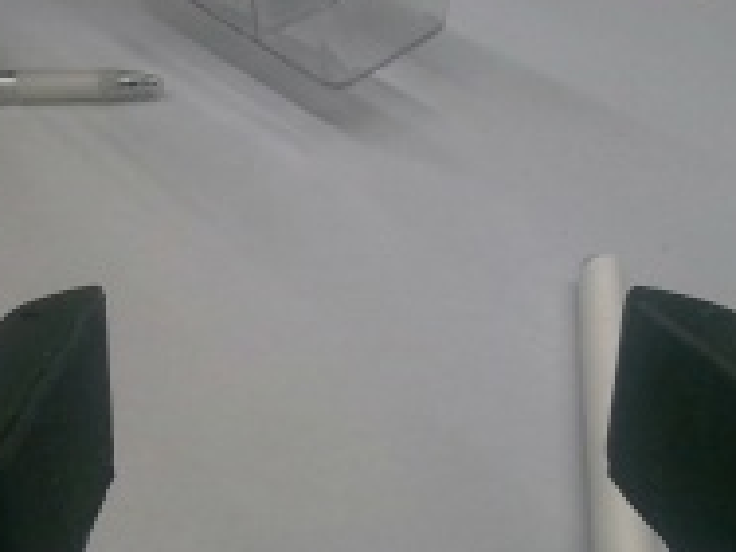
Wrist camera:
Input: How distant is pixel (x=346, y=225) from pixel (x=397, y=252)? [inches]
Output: I'd say 0.8 in.
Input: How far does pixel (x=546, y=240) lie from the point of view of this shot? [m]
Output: Looks like 0.275 m.
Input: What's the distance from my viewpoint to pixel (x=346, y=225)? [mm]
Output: Roughly 272 mm.
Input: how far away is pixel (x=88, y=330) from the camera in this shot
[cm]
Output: It's about 8.5 cm away.
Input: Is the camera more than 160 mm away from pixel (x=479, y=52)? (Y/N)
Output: Y
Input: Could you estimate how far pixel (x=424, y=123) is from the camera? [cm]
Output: Maybe 32.2 cm.
